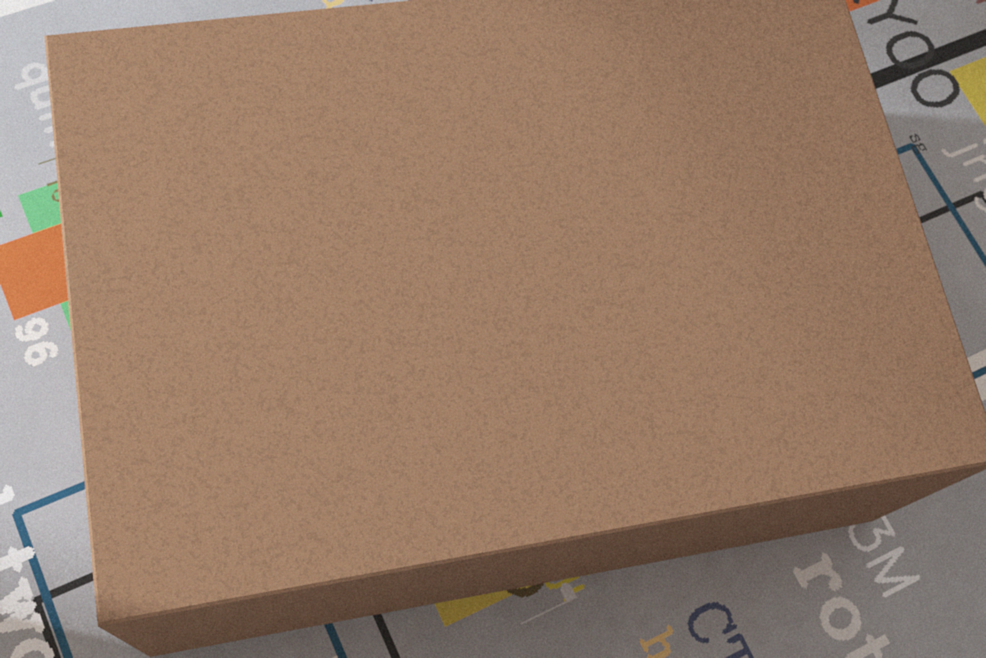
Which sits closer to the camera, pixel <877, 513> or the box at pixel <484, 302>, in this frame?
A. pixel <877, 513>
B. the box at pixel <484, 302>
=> B
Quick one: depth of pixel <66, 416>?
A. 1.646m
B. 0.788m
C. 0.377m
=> C
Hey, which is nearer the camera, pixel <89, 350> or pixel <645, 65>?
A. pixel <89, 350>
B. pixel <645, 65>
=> A
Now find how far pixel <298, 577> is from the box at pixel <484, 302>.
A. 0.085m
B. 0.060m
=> A
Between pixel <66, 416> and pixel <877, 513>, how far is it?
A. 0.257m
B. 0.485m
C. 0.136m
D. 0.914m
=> A
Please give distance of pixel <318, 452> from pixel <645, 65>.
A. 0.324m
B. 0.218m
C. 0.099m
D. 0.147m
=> D
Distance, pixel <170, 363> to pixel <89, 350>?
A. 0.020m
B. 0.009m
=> A
